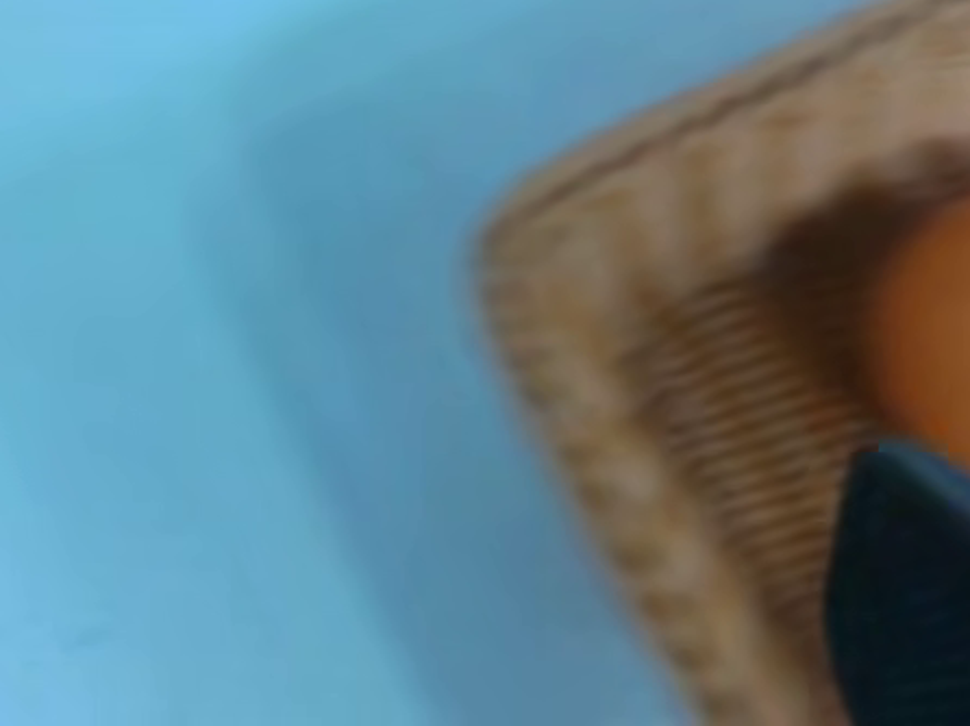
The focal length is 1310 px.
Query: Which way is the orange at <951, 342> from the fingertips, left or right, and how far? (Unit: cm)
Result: right 15.0
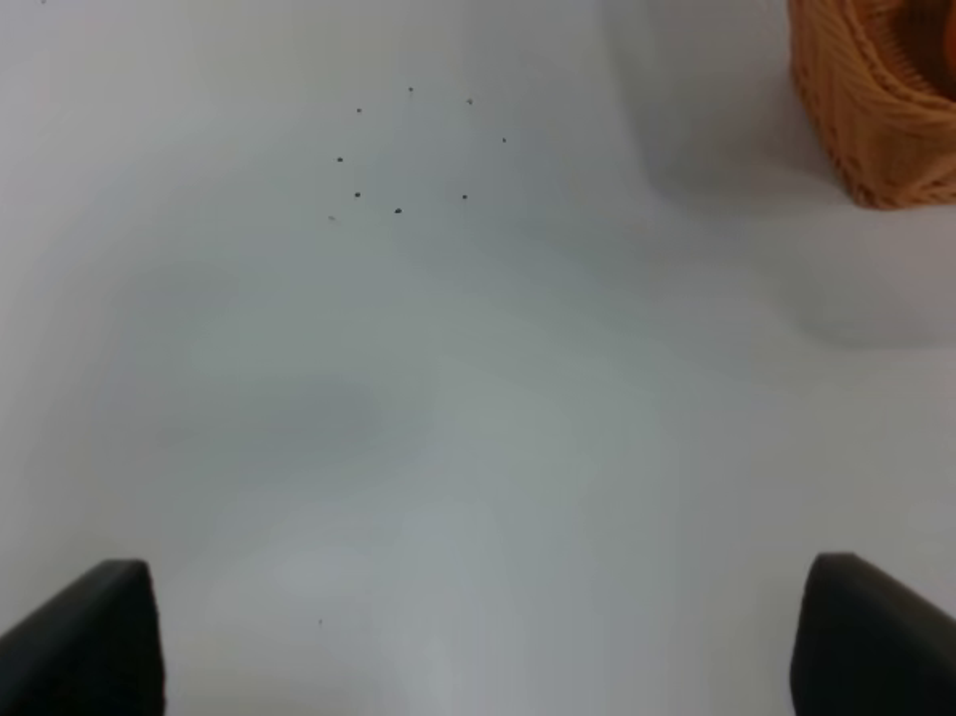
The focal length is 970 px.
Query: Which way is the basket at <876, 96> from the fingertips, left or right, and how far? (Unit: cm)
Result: right 16.0
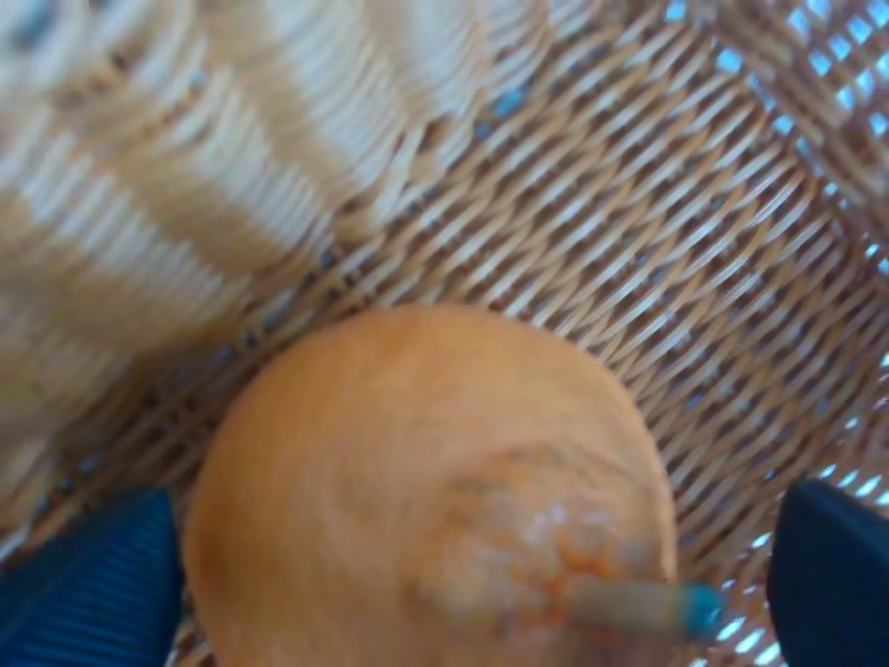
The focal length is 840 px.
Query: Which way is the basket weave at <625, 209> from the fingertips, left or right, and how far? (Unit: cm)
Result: right 3.5
